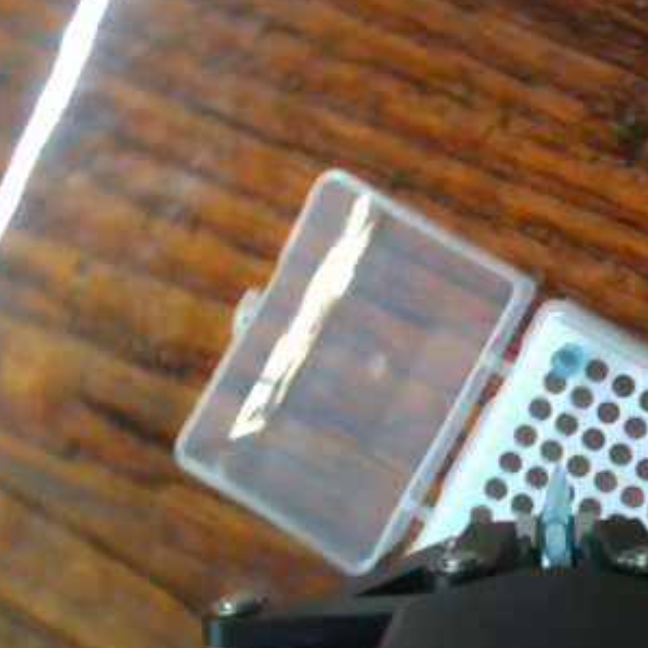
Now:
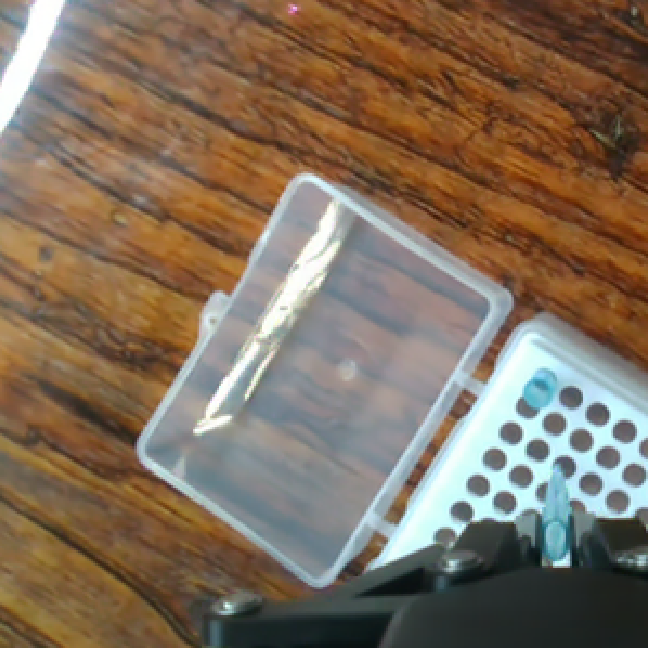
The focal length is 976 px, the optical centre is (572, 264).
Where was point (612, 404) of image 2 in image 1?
[637, 375]
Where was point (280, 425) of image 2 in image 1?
[312, 424]
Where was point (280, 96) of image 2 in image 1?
[305, 103]
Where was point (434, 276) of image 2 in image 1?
[459, 269]
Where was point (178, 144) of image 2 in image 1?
[208, 154]
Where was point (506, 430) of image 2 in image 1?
[534, 406]
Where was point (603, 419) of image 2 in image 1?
[629, 390]
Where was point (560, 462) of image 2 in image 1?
[588, 435]
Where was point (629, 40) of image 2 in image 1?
[638, 31]
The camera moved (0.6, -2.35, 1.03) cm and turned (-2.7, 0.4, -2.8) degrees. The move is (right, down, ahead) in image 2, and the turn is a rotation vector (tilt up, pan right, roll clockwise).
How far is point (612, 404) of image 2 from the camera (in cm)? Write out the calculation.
In image 1: (637, 375)
Lens distortion: small
Corrected for the turn = (637, 375) rotated by (2.7, -0.4, 2.8) degrees = (626, 331)
Shift in y = 331 - 404 = -73 px
Pixels from centre = 331 - 264 = 67 px
Depth = (focal length * move down - pixels from centre * move ahead) / shift = (976 * (-2.35) - 67 * 1.03) / (-73) = (-2293.6 - 69.01) / (-73) = -2362.61 / (-73) = 32.4 cm
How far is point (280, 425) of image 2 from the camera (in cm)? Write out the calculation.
In image 1: (312, 424)
Lens distortion: small
Corrected for the turn = (312, 424) rotated by (2.7, -0.4, 2.8) degrees = (300, 364)
Shift in y = 364 - 425 = -61 px
Pixels from centre = 364 - 264 = 100 px
Depth = (focal length * move down - pixels from centre * move ahead) / shift = (976 * (-2.35) - 100 * 1.03) / (-61) = (-2293.6 - 103) / (-61) = -2396.6 / (-61) = 39.3 cm
